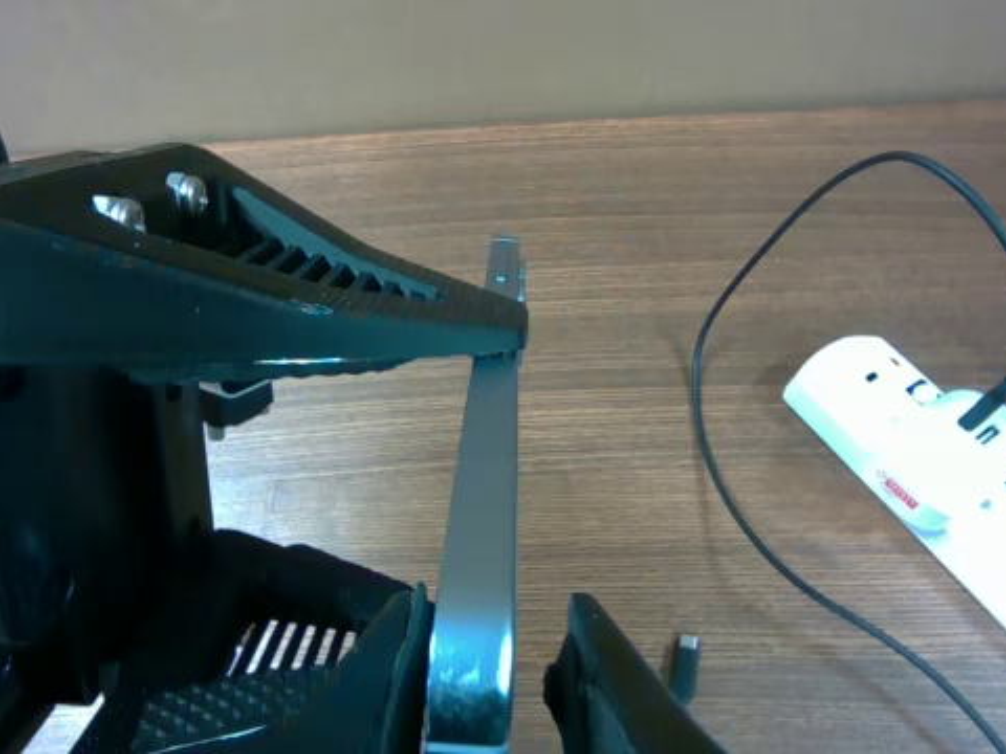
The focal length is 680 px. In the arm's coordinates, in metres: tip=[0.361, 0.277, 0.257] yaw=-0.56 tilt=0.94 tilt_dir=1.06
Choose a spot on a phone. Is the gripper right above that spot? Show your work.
Phone: at (485, 482)
Where the gripper would land: (492, 624)
Error right in the picture ~ 0.000 m
Error up in the picture ~ 0.017 m
Picture right, in the arm's axes = (cos(yaw), sin(yaw)) = (cos(-0.56), sin(-0.56)) = (0.847, -0.531)
Picture up, in the arm's axes = (-sin(yaw), cos(yaw)) = (0.531, 0.847)
Move = error right * picture right + error up * picture up = 0.000 * (0.847, -0.531) + 0.017 * (0.531, 0.847) = (0.009, 0.014) m
New position = tip + move = (0.361, 0.277) + (0.009, 0.014) = (0.370, 0.291) m
Distance to move = sqrt(0.009**2 + 0.014**2) = 0.017 m
Lined up (within 0.02 m)? 0.017 < 0.02, so yes
